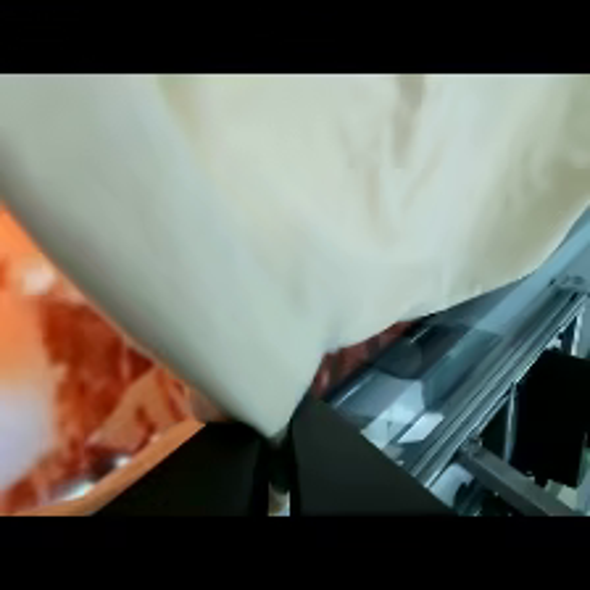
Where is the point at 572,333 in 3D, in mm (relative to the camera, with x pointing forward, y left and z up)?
(813, -383, -36)

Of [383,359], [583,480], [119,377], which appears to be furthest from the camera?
[583,480]

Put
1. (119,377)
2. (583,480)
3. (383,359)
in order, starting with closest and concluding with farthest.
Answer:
(119,377) → (383,359) → (583,480)

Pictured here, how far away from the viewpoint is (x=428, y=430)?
559 mm

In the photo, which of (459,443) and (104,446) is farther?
(459,443)

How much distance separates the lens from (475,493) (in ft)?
2.261

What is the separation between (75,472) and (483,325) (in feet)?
1.405

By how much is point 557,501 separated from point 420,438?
0.400 ft

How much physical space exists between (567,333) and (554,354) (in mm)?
104

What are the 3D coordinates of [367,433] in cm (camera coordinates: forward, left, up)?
(46.5, -6.8, -9.4)

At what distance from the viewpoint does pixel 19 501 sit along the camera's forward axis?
10.03 inches

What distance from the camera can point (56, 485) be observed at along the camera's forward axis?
0.875 feet

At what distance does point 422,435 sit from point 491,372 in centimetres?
13.7

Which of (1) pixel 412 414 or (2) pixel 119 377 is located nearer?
(2) pixel 119 377

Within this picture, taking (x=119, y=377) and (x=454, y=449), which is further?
(x=454, y=449)

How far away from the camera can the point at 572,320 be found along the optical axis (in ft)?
2.615

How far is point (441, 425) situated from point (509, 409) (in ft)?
0.459

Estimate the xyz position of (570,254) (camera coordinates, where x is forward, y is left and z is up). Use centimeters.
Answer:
(75.4, -35.2, 6.1)

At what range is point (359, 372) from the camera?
48.1cm

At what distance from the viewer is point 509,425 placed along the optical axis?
2.259 feet

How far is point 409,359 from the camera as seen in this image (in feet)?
1.688

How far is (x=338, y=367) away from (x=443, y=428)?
0.177 m

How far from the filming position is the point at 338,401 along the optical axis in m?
0.457
